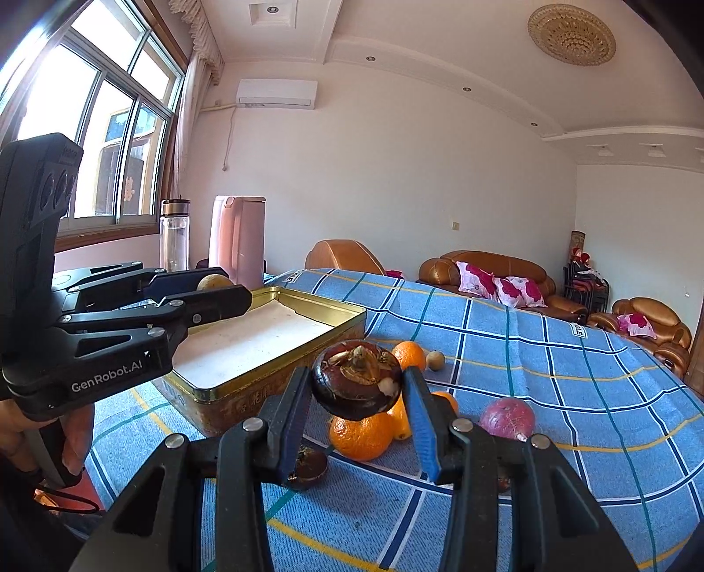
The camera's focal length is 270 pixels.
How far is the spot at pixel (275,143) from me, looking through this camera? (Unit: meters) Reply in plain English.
Along the camera's viewing axis, the spot at pixel (275,143) is 2.221 m out.
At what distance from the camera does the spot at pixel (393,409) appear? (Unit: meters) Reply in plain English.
Measured from the camera, the spot at pixel (393,409) is 0.211 m away.
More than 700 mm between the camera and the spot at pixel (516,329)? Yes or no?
no
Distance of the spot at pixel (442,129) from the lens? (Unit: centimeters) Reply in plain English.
The spot at pixel (442,129) is at a depth of 249.4 cm.
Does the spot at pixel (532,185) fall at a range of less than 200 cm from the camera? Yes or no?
no
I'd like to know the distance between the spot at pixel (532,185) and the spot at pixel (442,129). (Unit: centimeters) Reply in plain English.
The Euclidean distance from the spot at pixel (532,185) to the spot at pixel (442,129) measures 155.6 cm.
